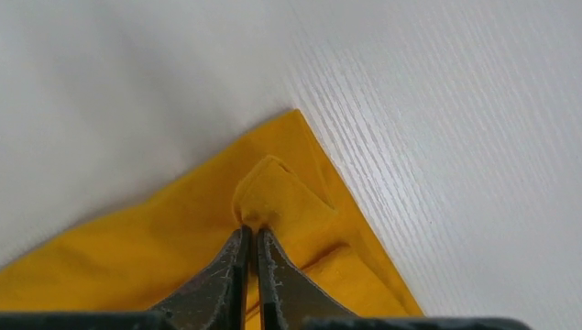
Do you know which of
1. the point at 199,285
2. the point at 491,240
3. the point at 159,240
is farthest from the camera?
the point at 491,240

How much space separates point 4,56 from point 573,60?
0.272 metres

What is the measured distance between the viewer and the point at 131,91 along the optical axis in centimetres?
18.4

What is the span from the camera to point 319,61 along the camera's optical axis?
191 mm

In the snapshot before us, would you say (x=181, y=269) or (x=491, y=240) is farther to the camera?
(x=491, y=240)

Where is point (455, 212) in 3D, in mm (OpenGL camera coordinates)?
(84, -24, -208)

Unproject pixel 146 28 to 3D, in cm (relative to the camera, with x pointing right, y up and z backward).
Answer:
(-6.7, 6.3, -18.2)

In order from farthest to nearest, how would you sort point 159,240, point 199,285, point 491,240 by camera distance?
1. point 491,240
2. point 159,240
3. point 199,285

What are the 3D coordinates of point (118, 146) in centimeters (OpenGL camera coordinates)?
(-8.4, 0.9, -18.7)

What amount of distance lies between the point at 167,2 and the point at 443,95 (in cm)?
13.8

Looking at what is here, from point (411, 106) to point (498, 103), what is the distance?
1.69 inches

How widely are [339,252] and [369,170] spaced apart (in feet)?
0.142

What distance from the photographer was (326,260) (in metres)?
0.196

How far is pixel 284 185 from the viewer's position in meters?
0.179

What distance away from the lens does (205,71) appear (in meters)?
0.187

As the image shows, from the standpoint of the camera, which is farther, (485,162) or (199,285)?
(485,162)

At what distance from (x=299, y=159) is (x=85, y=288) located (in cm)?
12.2

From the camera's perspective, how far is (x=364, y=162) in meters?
0.200

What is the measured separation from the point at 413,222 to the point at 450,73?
0.075 metres

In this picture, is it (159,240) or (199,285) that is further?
(159,240)

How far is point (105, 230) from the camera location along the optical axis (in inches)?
7.21

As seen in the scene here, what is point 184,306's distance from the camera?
0.247ft

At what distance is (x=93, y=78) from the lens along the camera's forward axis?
0.182 m
